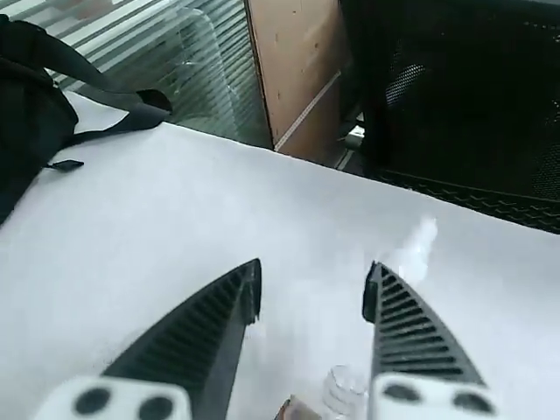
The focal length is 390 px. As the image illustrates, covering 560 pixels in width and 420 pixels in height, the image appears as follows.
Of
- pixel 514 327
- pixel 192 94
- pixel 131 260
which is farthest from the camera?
pixel 192 94

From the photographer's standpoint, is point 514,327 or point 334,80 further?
point 334,80

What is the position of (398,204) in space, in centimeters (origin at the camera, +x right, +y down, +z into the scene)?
(10.9, -0.6, 38.6)

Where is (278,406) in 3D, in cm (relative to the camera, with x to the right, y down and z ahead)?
(-0.6, 13.6, 27.4)

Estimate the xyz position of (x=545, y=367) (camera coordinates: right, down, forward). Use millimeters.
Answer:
(181, 111, 277)

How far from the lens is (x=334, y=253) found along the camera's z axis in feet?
1.17

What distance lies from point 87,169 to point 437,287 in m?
0.40

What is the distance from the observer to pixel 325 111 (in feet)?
4.29

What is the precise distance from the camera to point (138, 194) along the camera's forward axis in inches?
16.76

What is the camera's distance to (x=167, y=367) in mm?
84

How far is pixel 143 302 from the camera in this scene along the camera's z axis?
0.34 metres

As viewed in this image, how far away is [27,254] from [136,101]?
0.24m

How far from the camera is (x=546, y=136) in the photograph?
41.1 centimetres

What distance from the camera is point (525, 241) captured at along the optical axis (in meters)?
0.35

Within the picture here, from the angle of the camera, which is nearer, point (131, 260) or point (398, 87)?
point (131, 260)

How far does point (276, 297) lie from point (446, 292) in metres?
0.14

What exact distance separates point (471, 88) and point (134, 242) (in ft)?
1.22

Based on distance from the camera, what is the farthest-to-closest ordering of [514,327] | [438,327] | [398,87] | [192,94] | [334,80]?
[334,80]
[192,94]
[398,87]
[514,327]
[438,327]

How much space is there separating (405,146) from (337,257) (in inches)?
9.73

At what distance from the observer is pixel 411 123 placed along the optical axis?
496mm

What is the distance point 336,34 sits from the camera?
120.3 cm

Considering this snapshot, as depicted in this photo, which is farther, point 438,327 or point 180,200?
point 180,200

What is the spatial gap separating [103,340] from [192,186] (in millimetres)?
175
